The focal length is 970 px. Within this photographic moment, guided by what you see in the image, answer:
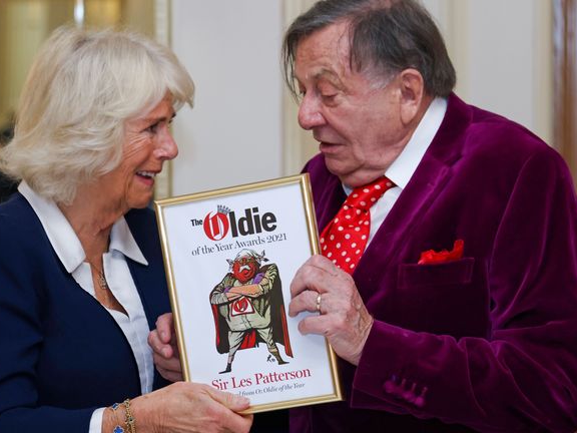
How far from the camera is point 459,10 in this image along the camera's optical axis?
3.31 metres

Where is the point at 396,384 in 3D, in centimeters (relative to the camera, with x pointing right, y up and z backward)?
(22, -34, -197)

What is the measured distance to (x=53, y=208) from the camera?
2.20 meters

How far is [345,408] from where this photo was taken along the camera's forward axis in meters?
2.17

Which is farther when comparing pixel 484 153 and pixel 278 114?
pixel 278 114

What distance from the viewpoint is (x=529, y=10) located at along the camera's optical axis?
330 cm

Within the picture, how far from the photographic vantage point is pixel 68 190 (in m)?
2.17

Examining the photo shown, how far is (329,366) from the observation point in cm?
197

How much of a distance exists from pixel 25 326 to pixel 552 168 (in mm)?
1141

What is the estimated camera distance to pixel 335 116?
7.08ft

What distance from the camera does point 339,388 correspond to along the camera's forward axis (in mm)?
1957

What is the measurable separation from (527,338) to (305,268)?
465 mm

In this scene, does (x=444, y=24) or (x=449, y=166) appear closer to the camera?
(x=449, y=166)

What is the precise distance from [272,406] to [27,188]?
76 centimetres

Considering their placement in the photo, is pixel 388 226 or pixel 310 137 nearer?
pixel 388 226

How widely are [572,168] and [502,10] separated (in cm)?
58

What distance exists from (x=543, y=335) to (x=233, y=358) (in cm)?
62

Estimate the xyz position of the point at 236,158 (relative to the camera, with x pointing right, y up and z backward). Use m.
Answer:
(-0.18, 0.20, -3.41)

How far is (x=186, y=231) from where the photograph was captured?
6.61 ft

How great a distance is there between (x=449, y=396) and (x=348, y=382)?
26 centimetres

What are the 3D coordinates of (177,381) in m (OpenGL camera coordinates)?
(-0.24, -0.36, -2.14)
